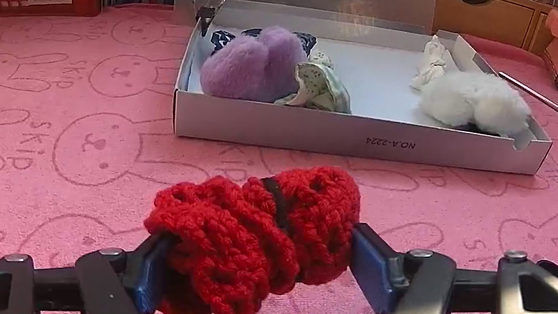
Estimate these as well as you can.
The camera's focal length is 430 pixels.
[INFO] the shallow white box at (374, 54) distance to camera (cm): 45.9
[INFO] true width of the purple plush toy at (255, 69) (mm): 40
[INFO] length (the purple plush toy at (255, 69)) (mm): 56
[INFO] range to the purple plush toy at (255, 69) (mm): 266
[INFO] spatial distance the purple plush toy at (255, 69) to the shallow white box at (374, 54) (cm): 23.5
